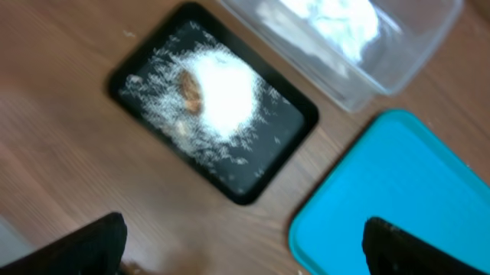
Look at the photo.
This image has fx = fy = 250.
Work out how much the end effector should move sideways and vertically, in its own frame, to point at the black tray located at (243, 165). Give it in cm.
0.3 cm to the left; 13.4 cm down
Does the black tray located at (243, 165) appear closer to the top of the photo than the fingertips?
yes
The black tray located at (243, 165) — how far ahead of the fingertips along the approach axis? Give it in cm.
25.5 cm
